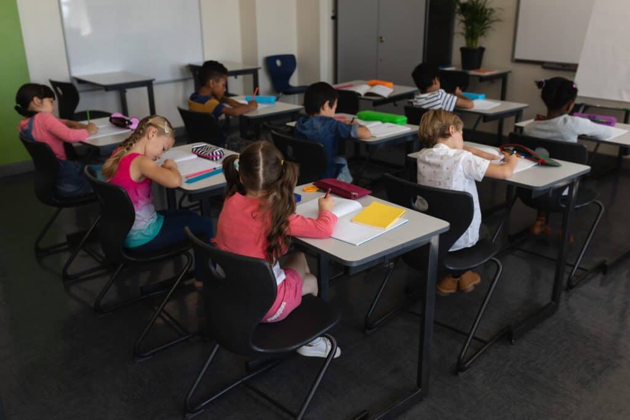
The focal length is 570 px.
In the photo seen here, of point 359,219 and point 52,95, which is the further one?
point 52,95

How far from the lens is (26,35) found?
18.0 feet

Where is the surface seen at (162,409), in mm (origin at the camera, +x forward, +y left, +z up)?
(2320, 619, -809)

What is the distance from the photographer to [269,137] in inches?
267

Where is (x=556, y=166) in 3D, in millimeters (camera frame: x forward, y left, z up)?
(2824, -1191, 214)

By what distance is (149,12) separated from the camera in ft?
20.9

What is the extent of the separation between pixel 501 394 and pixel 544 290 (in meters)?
1.02

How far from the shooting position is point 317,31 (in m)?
7.45

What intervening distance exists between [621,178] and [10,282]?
4924 millimetres

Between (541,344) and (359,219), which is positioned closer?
(359,219)

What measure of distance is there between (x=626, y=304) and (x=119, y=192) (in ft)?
8.59

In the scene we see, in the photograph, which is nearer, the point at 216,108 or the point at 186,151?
the point at 186,151

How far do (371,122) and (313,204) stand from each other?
1.76 metres

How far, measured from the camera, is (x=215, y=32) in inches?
279

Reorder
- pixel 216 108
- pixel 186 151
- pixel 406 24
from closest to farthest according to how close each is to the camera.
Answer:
1. pixel 186 151
2. pixel 216 108
3. pixel 406 24

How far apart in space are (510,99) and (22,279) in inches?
202

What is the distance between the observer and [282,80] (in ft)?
24.4

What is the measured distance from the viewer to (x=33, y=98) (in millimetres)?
3670

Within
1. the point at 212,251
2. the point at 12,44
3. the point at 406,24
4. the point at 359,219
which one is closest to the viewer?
the point at 212,251

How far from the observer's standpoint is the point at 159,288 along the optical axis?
10.7ft

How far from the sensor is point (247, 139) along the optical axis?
448 cm

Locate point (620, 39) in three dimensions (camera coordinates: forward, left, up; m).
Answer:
(5.31, -2.83, 1.58)

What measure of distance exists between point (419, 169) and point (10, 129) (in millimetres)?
4519
